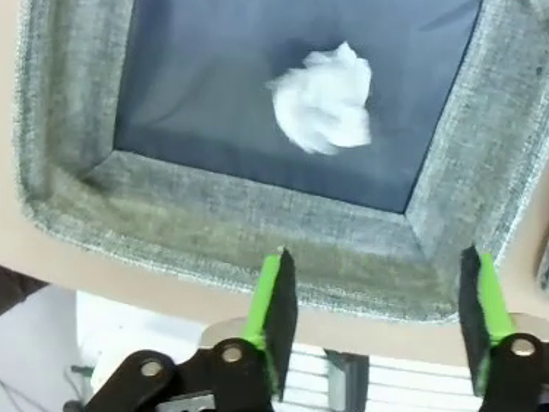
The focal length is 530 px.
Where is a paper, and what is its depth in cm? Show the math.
Location: (324, 97)
Edge pixels: (311, 53), (339, 150)
Size in pixels = √((339 − 311)² + (150 − 53)²) = 101 px
True size ≈ 6.1 cm
Distance from the camera = focal length × true size / size in pixels = 530 × 6.1 / 101 = 32.0 cm
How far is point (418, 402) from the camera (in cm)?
62.8
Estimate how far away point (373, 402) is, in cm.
62.8
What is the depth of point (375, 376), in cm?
61.3
